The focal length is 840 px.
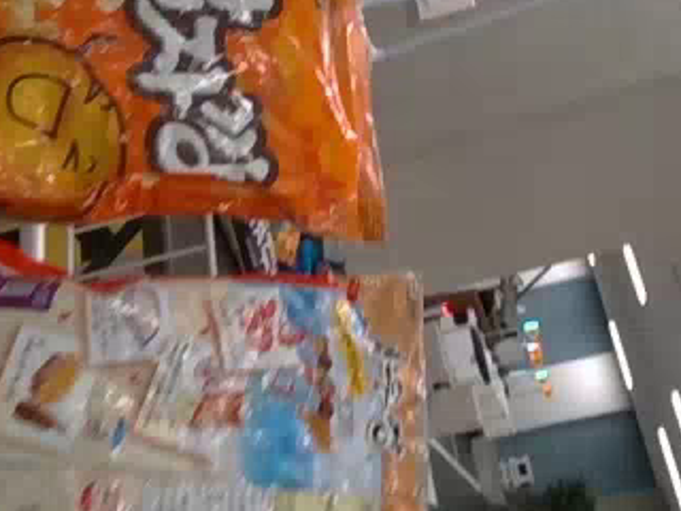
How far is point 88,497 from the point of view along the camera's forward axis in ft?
0.93

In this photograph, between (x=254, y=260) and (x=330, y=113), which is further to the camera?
(x=254, y=260)

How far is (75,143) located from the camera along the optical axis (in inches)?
13.71

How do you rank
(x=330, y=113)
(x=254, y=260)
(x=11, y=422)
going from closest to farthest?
(x=11, y=422)
(x=330, y=113)
(x=254, y=260)

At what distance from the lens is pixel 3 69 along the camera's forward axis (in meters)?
0.34

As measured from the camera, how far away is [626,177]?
1.82 meters

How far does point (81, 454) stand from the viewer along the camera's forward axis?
11.31 inches

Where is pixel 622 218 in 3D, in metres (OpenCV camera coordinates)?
(0.656, -0.088, 1.967)

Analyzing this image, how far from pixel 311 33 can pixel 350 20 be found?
0.03 m

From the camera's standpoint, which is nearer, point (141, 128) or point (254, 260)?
point (141, 128)

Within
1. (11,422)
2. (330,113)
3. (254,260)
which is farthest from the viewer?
(254,260)

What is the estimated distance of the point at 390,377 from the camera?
0.34 m

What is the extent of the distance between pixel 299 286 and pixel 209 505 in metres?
0.10

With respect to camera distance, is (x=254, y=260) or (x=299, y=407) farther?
(x=254, y=260)

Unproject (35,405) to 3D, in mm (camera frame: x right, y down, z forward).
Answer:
(-106, 52, 289)

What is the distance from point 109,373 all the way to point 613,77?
1443 millimetres

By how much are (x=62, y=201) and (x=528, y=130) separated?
140.9 centimetres

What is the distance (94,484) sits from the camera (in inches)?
11.22

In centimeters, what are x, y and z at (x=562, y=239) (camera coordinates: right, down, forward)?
(52.9, -3.9, 201.4)

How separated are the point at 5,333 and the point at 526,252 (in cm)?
184.7

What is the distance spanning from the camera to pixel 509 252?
2.04m

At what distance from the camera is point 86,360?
30.1cm

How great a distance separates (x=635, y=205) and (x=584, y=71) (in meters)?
0.47
